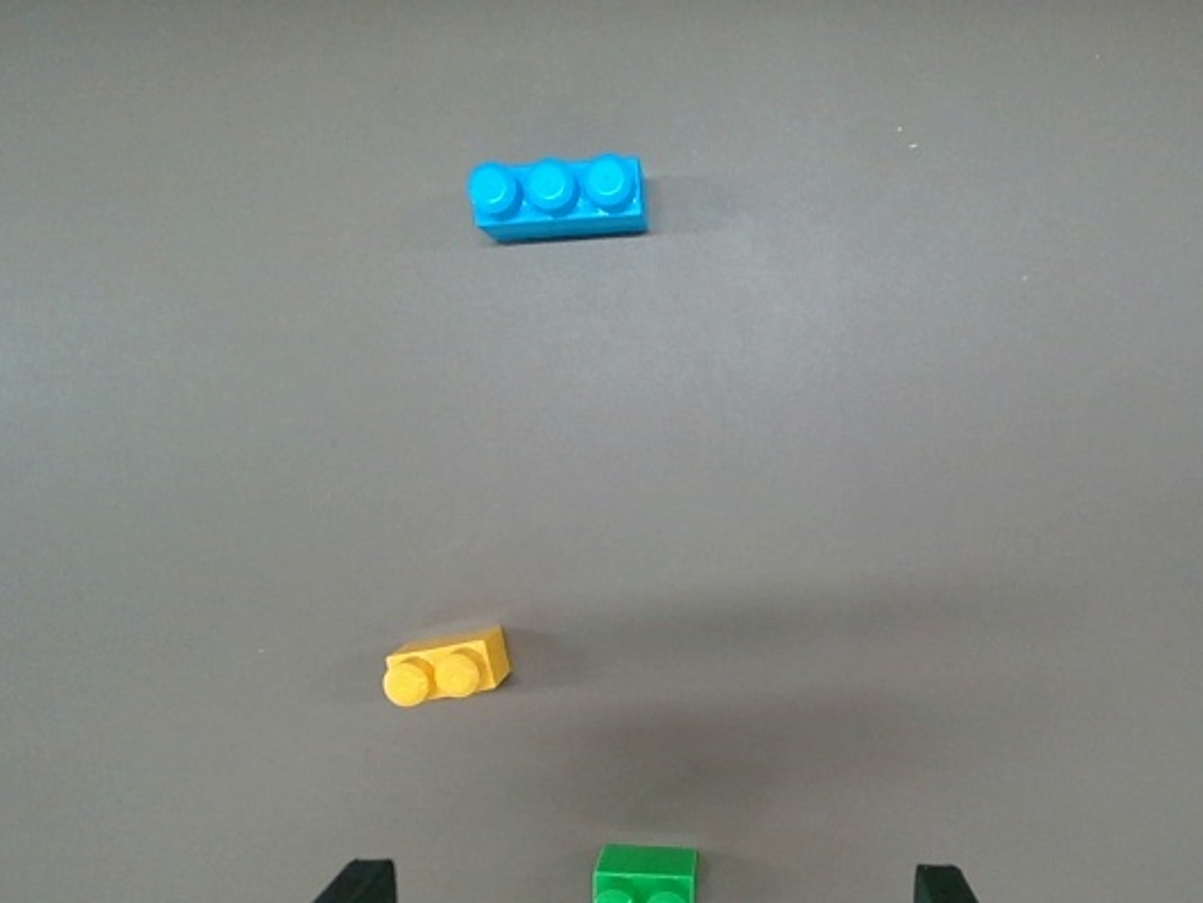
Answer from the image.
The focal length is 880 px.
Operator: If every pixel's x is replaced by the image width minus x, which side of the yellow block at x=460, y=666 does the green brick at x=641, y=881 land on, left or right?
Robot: left
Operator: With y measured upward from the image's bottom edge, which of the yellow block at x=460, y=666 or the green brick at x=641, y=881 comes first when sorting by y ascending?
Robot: the green brick
